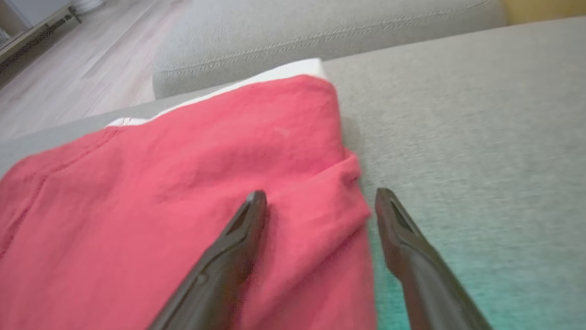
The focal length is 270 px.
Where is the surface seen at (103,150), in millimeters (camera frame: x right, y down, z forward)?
(-95, -7, 142)

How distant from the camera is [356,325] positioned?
0.250 ft

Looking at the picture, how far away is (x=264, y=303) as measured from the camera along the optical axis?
8.0cm

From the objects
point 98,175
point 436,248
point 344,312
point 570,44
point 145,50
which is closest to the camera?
point 344,312

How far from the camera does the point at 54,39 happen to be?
2.268 m

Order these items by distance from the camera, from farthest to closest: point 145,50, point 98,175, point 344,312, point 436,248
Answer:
point 145,50 → point 98,175 → point 436,248 → point 344,312

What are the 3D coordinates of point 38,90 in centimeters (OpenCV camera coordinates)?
(-138.2, -40.2, 154.2)

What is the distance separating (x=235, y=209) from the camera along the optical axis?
0.109 metres

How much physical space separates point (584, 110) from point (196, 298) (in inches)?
8.02

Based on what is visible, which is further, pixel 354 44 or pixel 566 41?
pixel 354 44

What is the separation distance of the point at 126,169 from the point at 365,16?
347 millimetres

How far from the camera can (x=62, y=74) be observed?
1623mm

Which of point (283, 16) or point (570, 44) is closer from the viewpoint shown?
point (570, 44)

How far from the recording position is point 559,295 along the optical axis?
81mm

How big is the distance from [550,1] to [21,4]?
2.845 m

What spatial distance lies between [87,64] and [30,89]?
34.4 centimetres

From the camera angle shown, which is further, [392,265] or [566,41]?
[566,41]

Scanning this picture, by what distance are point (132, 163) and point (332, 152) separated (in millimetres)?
97

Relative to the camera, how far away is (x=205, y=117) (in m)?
0.145

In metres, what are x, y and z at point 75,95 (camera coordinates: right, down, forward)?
(-1.025, -0.330, 1.349)

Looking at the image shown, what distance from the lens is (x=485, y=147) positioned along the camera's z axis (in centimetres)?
12.9

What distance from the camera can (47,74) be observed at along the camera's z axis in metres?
1.688

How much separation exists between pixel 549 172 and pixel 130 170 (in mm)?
195
